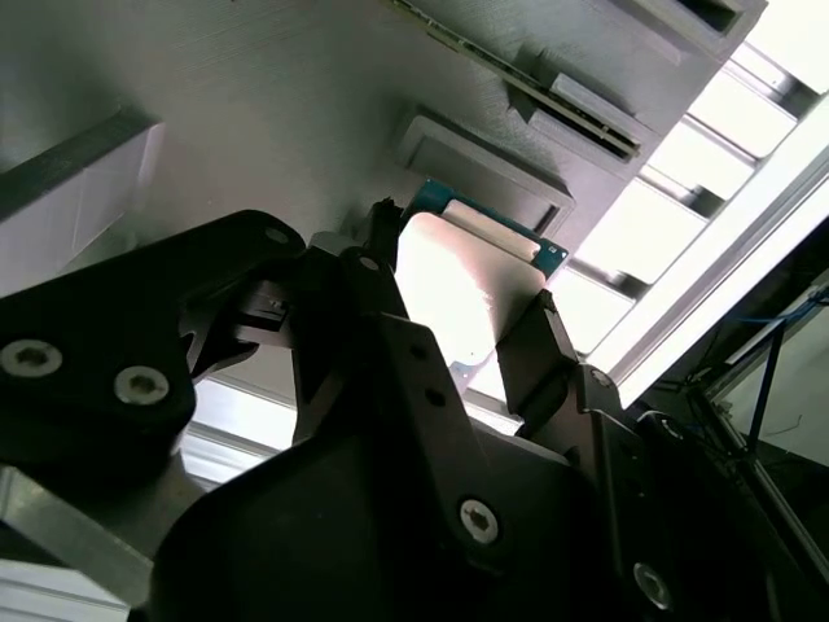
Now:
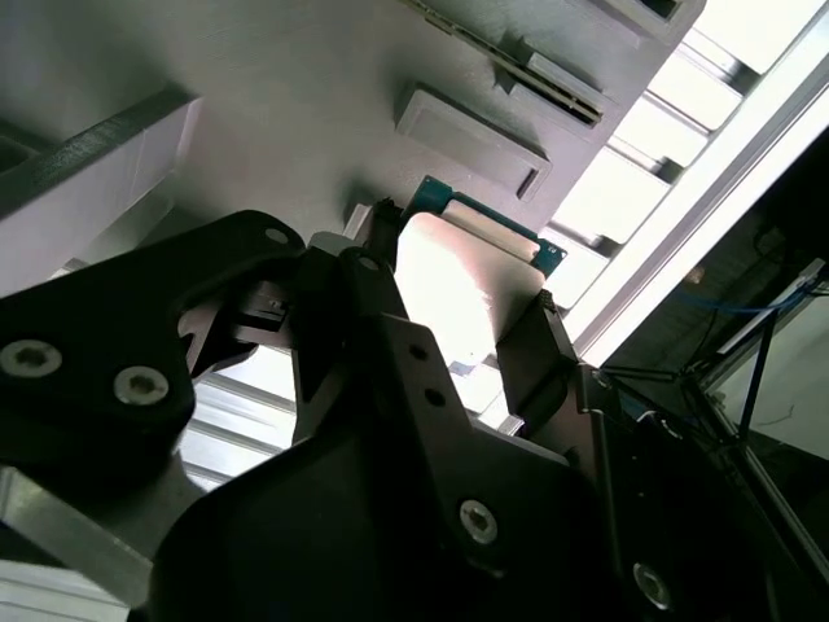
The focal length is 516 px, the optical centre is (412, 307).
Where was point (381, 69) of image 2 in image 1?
[374, 89]
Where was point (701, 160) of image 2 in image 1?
[745, 191]
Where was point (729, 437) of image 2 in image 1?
[737, 449]
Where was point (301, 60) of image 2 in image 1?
[279, 79]
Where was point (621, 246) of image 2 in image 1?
[648, 287]
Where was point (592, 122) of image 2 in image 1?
[627, 156]
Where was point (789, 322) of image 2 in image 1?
[798, 330]
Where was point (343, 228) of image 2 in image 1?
hidden
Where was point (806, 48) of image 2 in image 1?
out of view
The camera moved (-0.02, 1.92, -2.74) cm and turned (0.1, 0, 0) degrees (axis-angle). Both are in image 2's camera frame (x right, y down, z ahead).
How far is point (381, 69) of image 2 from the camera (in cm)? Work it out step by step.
Match in image 1: (374, 89)
Lens distortion: small
Corrected for the turn = (374, 89) rotated by (-0.1, 0, 0) degrees = (374, 90)
Shift in y = 90 - 69 = 21 px
Pixels from centre = 90 - 307 = -217 px
Depth = (focal length · move down - pixels from centre · move ahead) / shift = (516 · 1.92 - (-217) · (-2.74)) / 21 = (990.72 - 594.58) / 21 = 396.14 / 21 = 18.9 cm
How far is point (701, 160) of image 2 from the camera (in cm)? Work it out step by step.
Match in image 1: (745, 191)
Lens distortion: small
Corrected for the turn = (745, 191) rotated by (-0.1, 0, 0) degrees = (745, 192)
Shift in x = 745 - 701 = 44 px
Pixels from centre = 745 - 412 = 333 px
Depth = (focal length · move right - pixels from centre · move ahead) / shift = (516 · (-0.02) - 333 · (-2.74)) / 44 = (-10.32 - (-912.42)) / 44 = 902.1 / 44 = 20.5 cm
